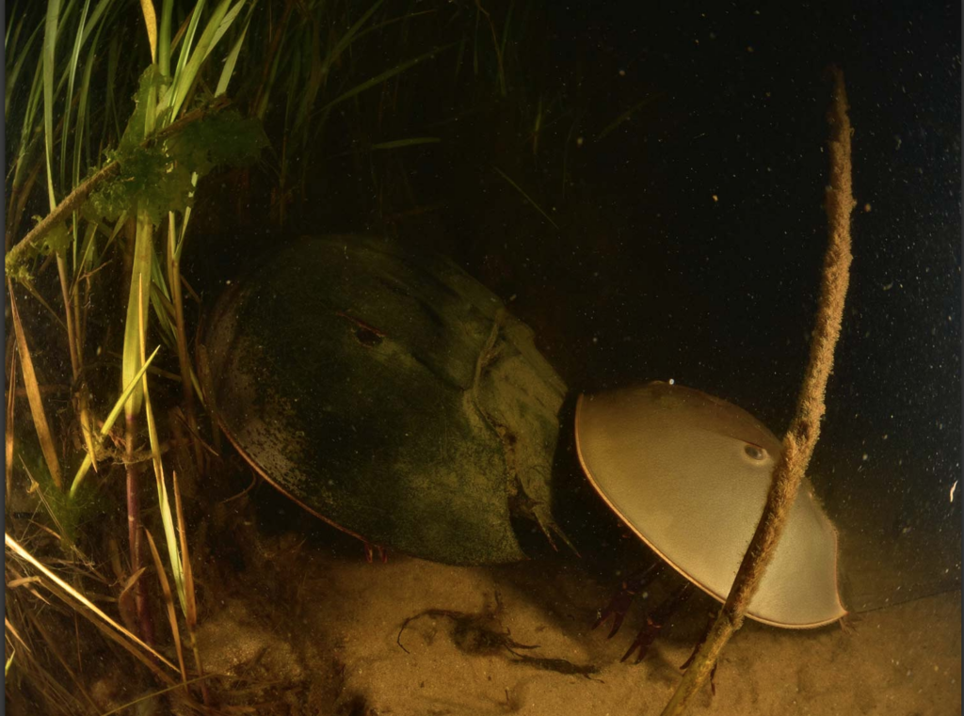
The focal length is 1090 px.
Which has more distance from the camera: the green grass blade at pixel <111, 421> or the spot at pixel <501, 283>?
the green grass blade at pixel <111, 421>
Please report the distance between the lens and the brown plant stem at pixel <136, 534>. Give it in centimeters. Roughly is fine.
about 63 cm
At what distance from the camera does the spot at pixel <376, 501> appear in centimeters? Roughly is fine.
about 55 cm
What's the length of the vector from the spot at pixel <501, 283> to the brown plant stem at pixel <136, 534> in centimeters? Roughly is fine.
about 26 cm
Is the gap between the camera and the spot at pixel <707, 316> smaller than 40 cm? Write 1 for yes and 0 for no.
0
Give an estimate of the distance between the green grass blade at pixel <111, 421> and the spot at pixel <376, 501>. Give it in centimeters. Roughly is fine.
about 18 cm
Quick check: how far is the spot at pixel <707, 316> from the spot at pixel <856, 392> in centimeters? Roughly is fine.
about 9 cm
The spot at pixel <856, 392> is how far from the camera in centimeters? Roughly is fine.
about 57 cm
